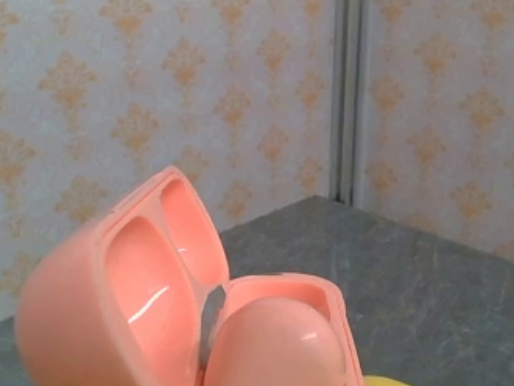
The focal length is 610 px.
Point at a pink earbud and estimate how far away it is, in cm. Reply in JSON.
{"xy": [273, 380], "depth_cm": 6.0}
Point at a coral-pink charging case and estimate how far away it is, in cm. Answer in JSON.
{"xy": [111, 305], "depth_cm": 5.4}
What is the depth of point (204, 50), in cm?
70.4
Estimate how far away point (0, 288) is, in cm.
59.3
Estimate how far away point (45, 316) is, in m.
0.06
